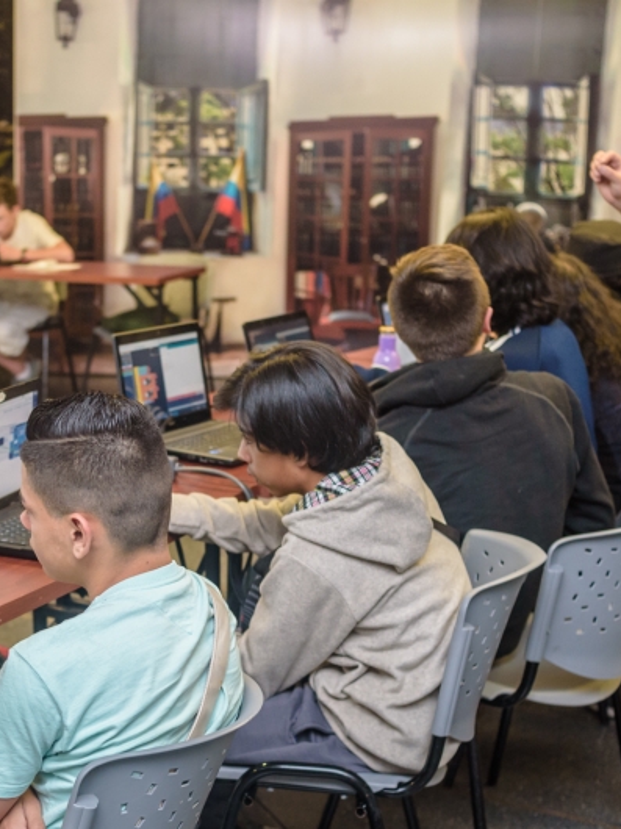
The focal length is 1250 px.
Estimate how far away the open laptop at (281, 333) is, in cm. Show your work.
Opposite edges: (244, 339), (311, 322)
Actual span ≈ 21.7 cm
Span in the image = √((311 − 244)² + (339 − 322)²) = 69 px
Distance from the camera = focal length × actual span / span in the image = 1250 × 21.7 / 69 = 393.1 cm
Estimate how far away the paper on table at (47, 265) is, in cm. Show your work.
Opposite edges: (14, 265), (80, 266)
Actual span ≈ 35.7 cm
Span in the image = √((80 − 14)² + (266 − 265)²) = 66 px
Distance from the camera = focal length × actual span / span in the image = 1250 × 35.7 / 66 = 676.1 cm
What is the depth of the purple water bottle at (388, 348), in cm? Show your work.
Opposite edges: (393, 327), (384, 370)
Actual span ≈ 13.4 cm
Span in the image = √((393 − 384)² + (370 − 327)²) = 44 px
Distance from the camera = focal length × actual span / span in the image = 1250 × 13.4 / 44 = 380.7 cm
